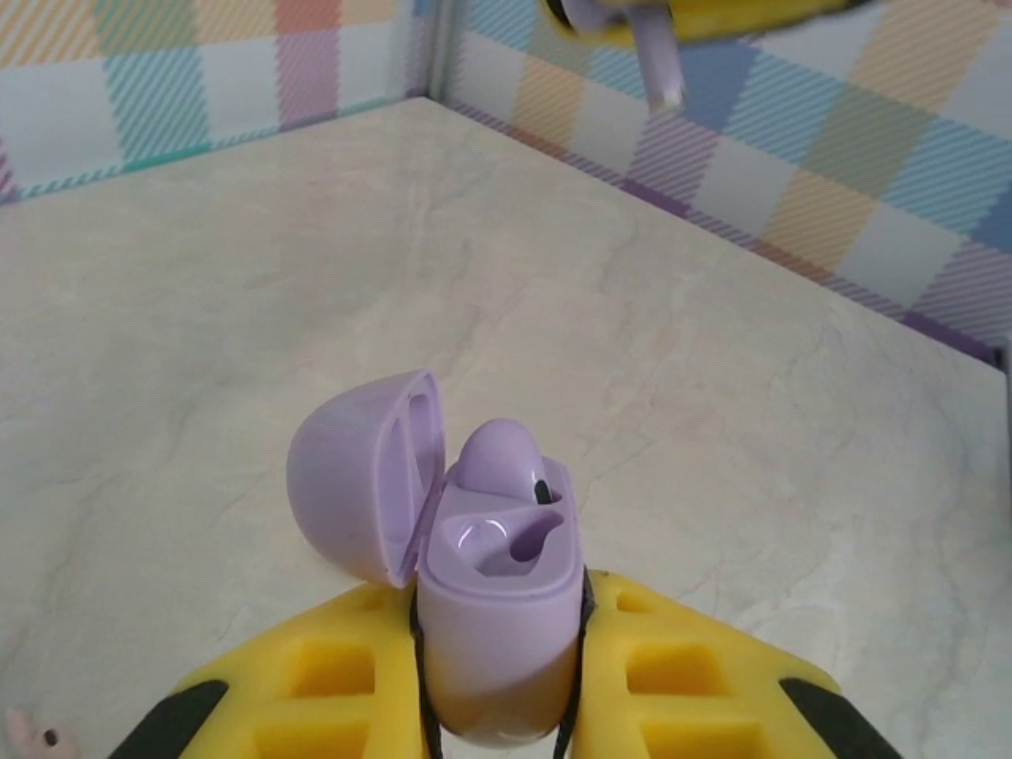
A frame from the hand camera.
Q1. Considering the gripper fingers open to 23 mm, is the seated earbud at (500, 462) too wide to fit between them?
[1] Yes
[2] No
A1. 2

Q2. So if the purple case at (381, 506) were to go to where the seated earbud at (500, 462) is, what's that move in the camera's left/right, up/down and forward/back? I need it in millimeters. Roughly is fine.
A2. right: 15 mm, then up: 4 mm, then forward: 9 mm

